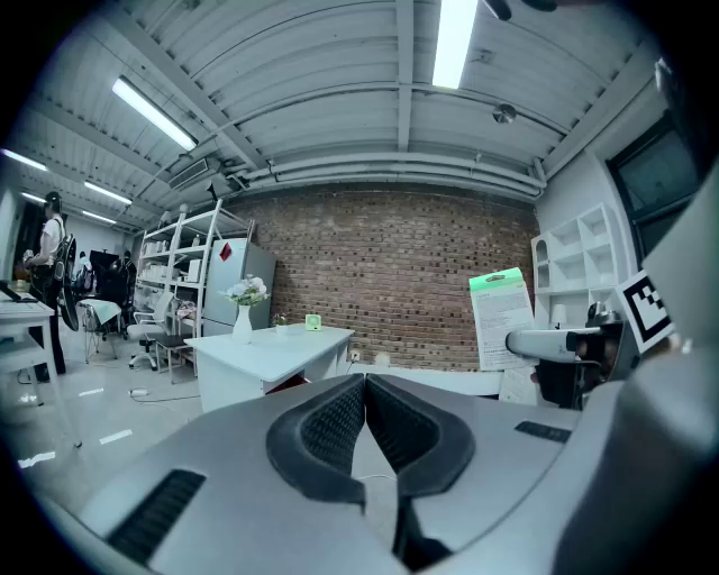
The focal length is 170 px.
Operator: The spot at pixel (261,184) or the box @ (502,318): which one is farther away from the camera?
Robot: The spot at pixel (261,184).
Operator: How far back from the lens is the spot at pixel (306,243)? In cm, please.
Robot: 208.9 centimetres.
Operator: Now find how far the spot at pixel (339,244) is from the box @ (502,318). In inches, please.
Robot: 77.9 inches.
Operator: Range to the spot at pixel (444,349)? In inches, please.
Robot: 68.2 inches.
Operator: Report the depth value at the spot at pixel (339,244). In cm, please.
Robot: 201.6 centimetres.
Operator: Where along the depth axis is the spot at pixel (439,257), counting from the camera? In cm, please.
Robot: 182.3 centimetres.
